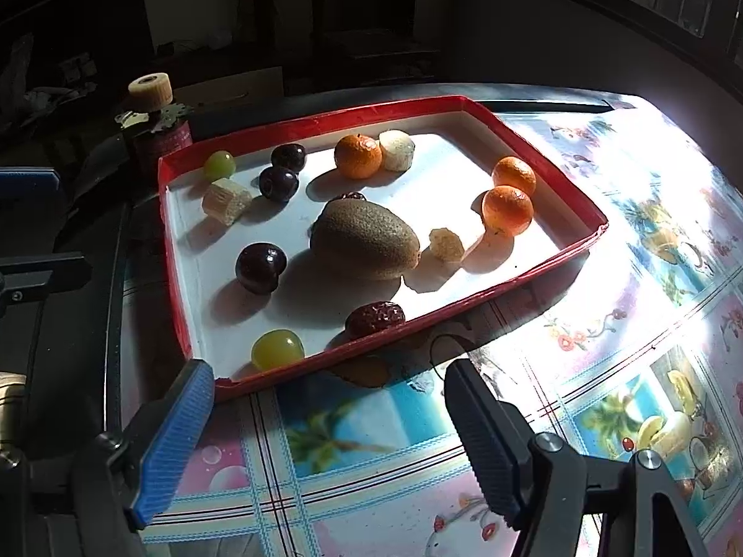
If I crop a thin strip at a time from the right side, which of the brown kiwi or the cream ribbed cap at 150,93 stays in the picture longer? The cream ribbed cap.
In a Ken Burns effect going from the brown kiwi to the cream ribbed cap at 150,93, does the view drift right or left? Left.
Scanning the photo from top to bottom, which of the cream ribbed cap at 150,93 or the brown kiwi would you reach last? The brown kiwi.
